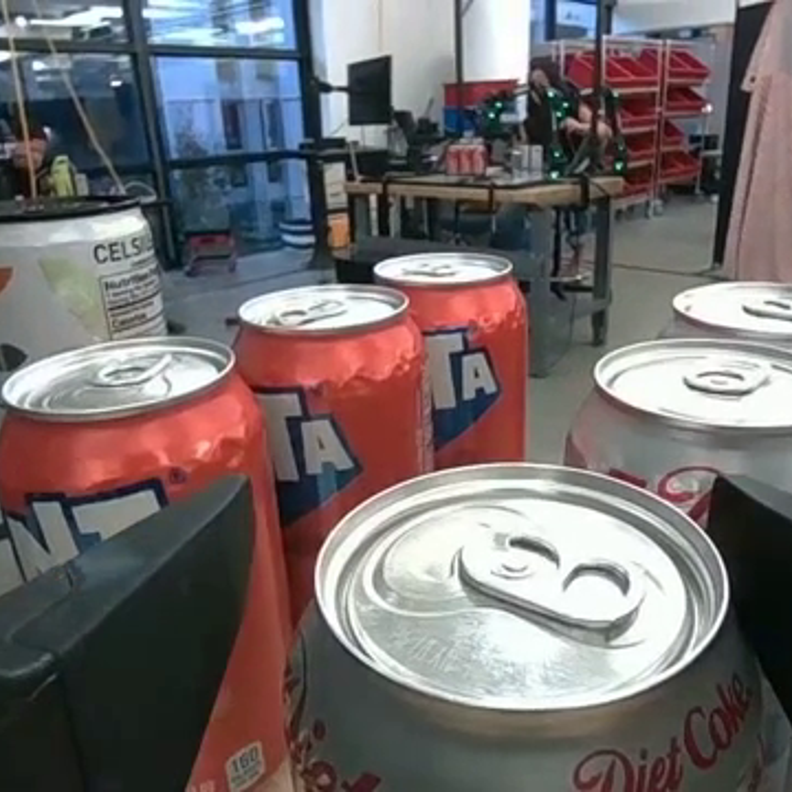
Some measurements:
Please give the three-axis offset from the jaws to the pale Diet Coke can near (x=705, y=408). Round it.
Answer: 4 centimeters right / 0 centimeters up / 4 centimeters forward
What's the spacing between the jaw tips and the tall silver can near (x=522, y=658)? Round it.
Answer: about 3 centimeters
